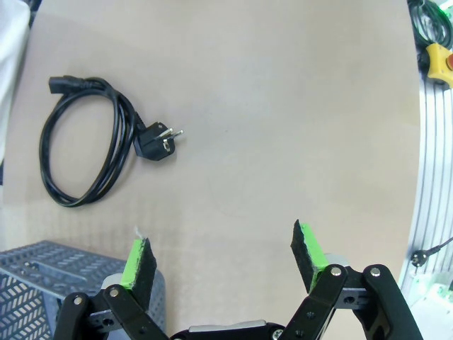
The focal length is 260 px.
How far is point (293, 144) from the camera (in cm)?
27.6
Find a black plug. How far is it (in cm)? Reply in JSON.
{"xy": [154, 142], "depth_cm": 25.3}
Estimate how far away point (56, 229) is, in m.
0.291
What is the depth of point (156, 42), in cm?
27.9
